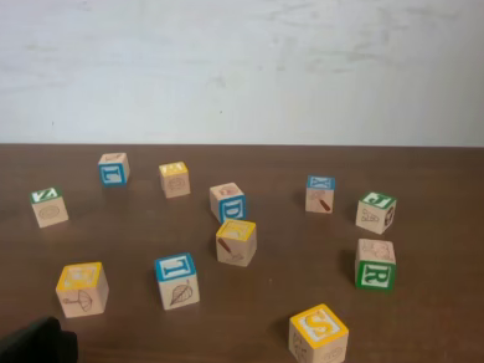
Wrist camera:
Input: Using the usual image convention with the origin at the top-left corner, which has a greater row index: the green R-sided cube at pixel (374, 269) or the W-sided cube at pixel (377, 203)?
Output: the green R-sided cube
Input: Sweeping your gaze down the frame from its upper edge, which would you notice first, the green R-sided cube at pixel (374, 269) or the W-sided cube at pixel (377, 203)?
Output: the W-sided cube
